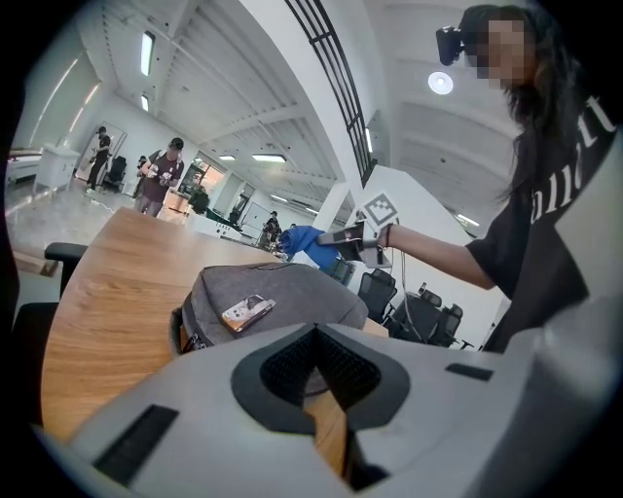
How far away from the viewer does the cloth at (x=302, y=241) sit? Tell me briefly.
=> Somewhere near 1.2 feet.
How far away from the viewer does the spot at pixel (x=183, y=194) sit? Tell me briefly.
=> Somewhere near 12.8 feet.
How far away from the viewer does the backpack at (x=283, y=302) sit? Tell me briefly.
=> Somewhere near 0.8 feet.
How far away from the viewer does the spot at pixel (x=266, y=193) sit? Tell me briefly.
=> Somewhere near 16.7 feet.
How far away from the viewer does the spot at pixel (x=392, y=145) sit? Tell me briefly.
=> Somewhere near 11.0 feet.
How far away from the viewer does the spot at pixel (x=305, y=152) sit? Tell me briefly.
=> Somewhere near 8.6 feet.
between the spot at pixel (x=357, y=118) and the spot at pixel (x=329, y=174) which is further from camera
Tell me briefly.
=> The spot at pixel (x=329, y=174), by depth.
Say the depth of the spot at pixel (x=301, y=116). Answer in a sentence.
=> The spot at pixel (x=301, y=116) sits about 5.3 feet away.
